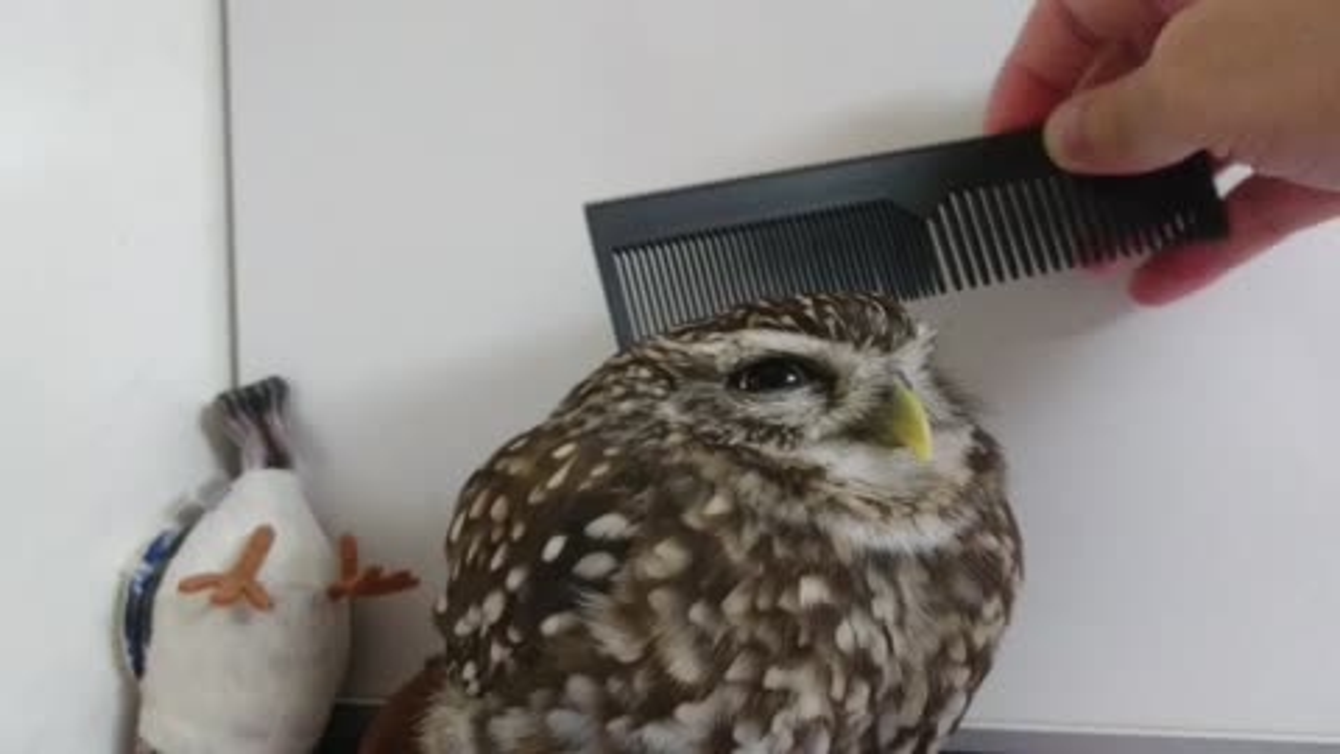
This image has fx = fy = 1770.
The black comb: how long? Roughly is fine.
Around 123 millimeters

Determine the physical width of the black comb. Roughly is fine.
Around 28 millimeters

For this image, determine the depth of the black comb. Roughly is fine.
Around 348 millimeters

